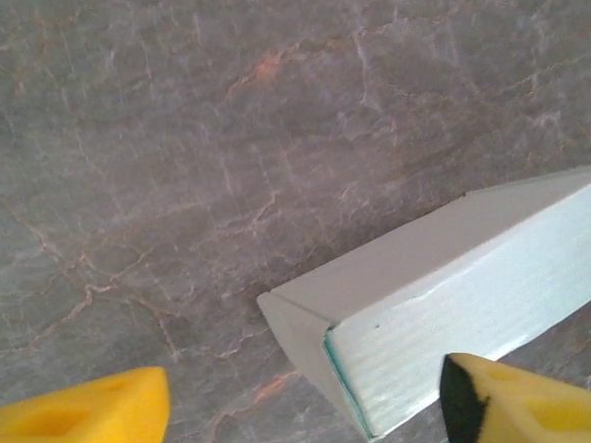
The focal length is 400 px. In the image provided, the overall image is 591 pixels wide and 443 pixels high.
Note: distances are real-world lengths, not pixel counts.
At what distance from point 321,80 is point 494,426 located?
20.9 centimetres

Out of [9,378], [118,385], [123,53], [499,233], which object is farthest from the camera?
[123,53]

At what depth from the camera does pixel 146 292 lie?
0.20 meters

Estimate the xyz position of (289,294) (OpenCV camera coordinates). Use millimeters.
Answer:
(-3, 35, 190)

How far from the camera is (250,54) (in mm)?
227

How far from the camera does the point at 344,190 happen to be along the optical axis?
238 mm

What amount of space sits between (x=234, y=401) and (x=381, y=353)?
0.394 ft

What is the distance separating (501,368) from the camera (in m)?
0.08

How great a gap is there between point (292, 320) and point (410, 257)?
0.05 m

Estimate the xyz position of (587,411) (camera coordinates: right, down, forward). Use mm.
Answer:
(50, 32, 66)

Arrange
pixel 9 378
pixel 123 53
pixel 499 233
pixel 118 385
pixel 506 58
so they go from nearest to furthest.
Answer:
1. pixel 118 385
2. pixel 499 233
3. pixel 9 378
4. pixel 123 53
5. pixel 506 58

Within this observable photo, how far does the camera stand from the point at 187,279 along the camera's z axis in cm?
21.0

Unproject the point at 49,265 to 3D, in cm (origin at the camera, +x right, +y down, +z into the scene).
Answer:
(-12.0, 2.1, 19.2)

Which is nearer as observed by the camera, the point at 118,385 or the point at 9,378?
the point at 118,385

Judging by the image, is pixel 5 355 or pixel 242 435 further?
pixel 242 435

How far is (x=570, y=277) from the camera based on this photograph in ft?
0.48

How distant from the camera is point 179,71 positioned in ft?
0.70

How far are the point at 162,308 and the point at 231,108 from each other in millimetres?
114

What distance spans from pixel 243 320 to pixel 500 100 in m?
0.23

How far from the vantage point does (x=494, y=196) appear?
214 millimetres

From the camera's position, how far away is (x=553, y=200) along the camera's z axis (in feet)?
0.50

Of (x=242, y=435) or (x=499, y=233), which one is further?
(x=242, y=435)

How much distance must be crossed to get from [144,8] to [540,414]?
240 mm
